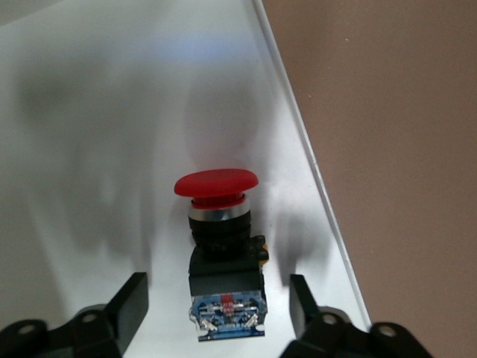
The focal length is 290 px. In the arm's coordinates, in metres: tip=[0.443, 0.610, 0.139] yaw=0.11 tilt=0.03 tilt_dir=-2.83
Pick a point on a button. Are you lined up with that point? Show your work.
Button: at (220, 239)
Going straight down, the gripper lands at: (221, 285)
Error right in the picture ≈ 0.003 m
Error up in the picture ≈ 0.036 m
Picture right, in the arm's axes = (cos(yaw), sin(yaw)) = (cos(0.11), sin(0.11)) = (0.994, 0.110)
Picture up, in the arm's axes = (-sin(yaw), cos(yaw)) = (-0.110, 0.994)
Move = error right · picture right + error up · picture up = 0.003 · (0.994, 0.110) + 0.036 · (-0.110, 0.994) = (-0.001, 0.036) m
New position = tip + move = (0.443, 0.610) + (-0.001, 0.036) = (0.442, 0.646) m
Distance to move = √((-0.001)² + 0.036²) = 0.036 m
Lined up (within 0.02 m)? 0.036 ≥ 0.02, so no
